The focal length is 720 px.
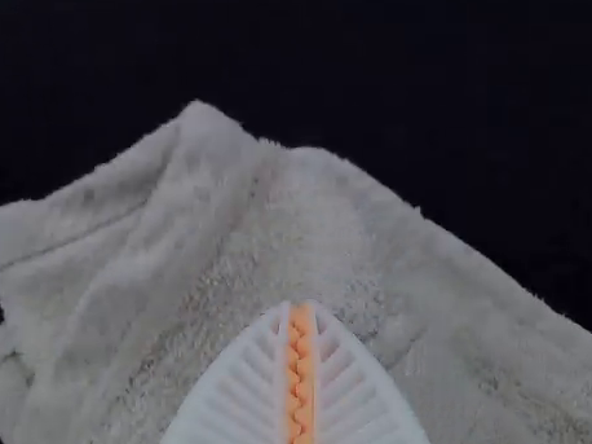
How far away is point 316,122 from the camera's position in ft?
0.771

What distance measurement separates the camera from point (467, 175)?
0.647 ft

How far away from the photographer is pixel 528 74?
0.701ft

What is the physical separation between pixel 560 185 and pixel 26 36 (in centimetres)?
31.2

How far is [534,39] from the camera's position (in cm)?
22.3

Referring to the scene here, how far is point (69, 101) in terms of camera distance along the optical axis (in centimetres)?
30.4

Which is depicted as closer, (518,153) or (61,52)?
(518,153)

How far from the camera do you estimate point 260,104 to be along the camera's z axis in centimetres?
25.2

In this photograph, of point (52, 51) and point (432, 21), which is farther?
point (52, 51)

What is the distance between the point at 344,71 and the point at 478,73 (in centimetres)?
4.9

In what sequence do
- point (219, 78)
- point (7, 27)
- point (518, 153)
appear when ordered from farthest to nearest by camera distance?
point (7, 27) → point (219, 78) → point (518, 153)

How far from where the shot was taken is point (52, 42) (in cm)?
35.4

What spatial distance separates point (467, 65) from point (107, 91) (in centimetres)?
15.5

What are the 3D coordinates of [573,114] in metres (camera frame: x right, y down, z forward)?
(0.083, -0.032, 0.197)

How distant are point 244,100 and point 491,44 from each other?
0.298ft

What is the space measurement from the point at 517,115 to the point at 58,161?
0.179 m

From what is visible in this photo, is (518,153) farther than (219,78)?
No

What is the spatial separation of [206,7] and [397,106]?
0.129 meters

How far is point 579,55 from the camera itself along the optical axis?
0.211 metres

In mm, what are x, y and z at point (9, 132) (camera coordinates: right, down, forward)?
(-135, -41, 309)

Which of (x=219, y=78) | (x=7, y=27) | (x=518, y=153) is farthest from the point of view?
(x=7, y=27)

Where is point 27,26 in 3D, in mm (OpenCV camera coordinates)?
(-160, -116, 384)

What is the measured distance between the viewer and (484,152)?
20.0cm
